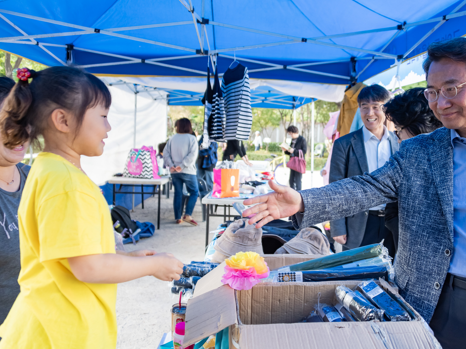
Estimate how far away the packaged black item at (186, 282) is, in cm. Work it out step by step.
Opposite edges: (173, 285), (200, 277)
Real size ≈ 13.5 cm
Size in pixels = √((200 - 173)² + (285 - 277)²) = 28 px
Focal length ≈ 350 px
Depth = focal length · real size / size in pixels = 350 · 13.5 / 28 = 168.8 cm
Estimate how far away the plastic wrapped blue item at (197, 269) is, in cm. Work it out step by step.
Opposite edges: (183, 267), (215, 266)
Real size ≈ 15.8 cm
Size in pixels = √((215 - 183)² + (267 - 266)²) = 32 px
Depth = focal length · real size / size in pixels = 350 · 15.8 / 32 = 172.8 cm
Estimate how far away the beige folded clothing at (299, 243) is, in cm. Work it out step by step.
Opposite edges: (275, 252), (330, 253)
Real size ≈ 36.6 cm
Size in pixels = √((330 - 275)² + (253 - 252)²) = 55 px
Depth = focal length · real size / size in pixels = 350 · 36.6 / 55 = 232.9 cm
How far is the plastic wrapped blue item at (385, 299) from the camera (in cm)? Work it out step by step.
Opposite edges: (363, 280), (406, 320)
Real size ≈ 19.4 cm
Size in pixels = √((406 - 363)² + (320 - 280)²) = 59 px
Depth = focal length · real size / size in pixels = 350 · 19.4 / 59 = 115.1 cm
